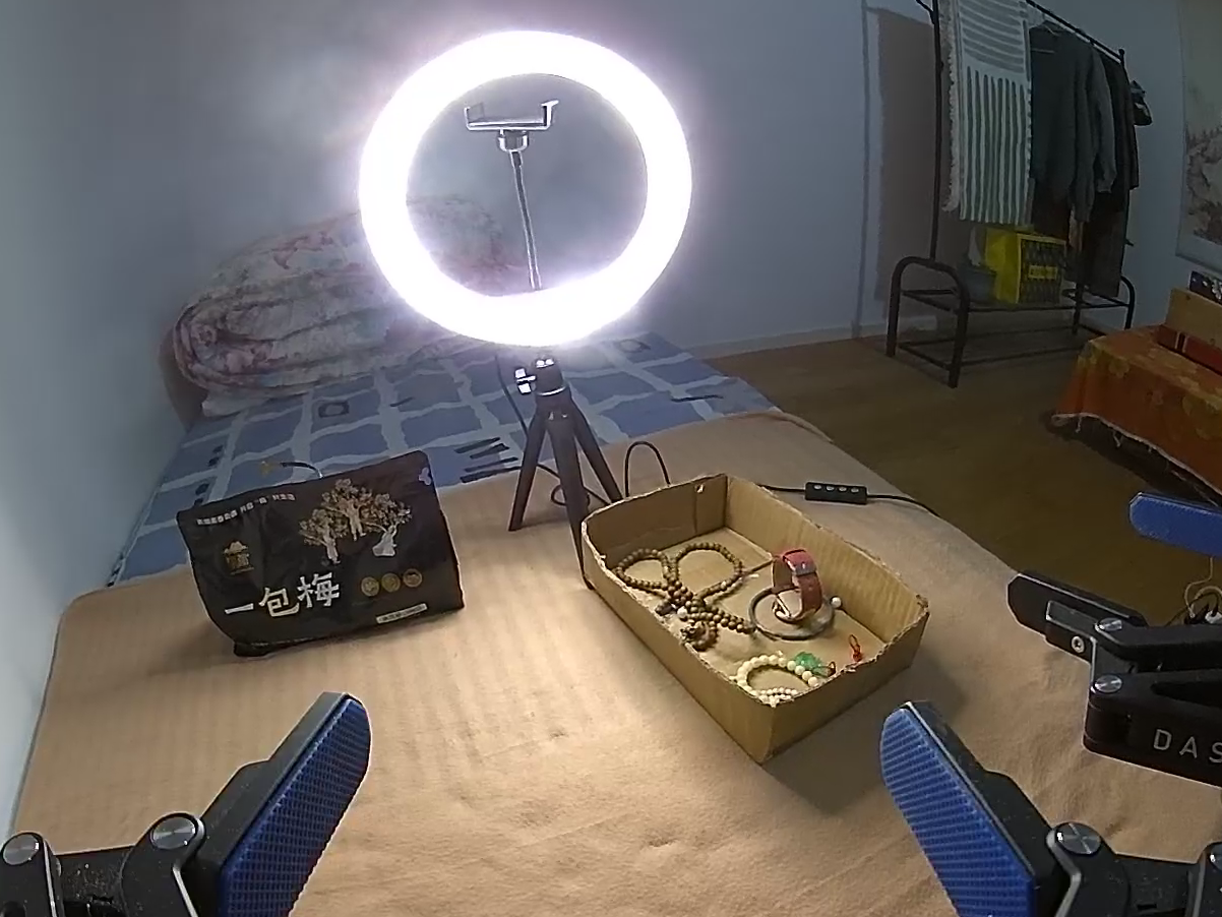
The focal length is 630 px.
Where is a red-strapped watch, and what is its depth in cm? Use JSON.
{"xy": [795, 568], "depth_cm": 47.2}
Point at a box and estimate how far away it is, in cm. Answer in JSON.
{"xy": [884, 614], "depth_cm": 46.5}
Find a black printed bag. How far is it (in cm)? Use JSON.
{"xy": [354, 550], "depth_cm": 49.8}
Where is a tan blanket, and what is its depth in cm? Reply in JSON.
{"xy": [557, 853], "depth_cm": 34.4}
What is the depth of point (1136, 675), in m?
0.112
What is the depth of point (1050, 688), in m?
0.407
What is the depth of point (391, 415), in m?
0.980
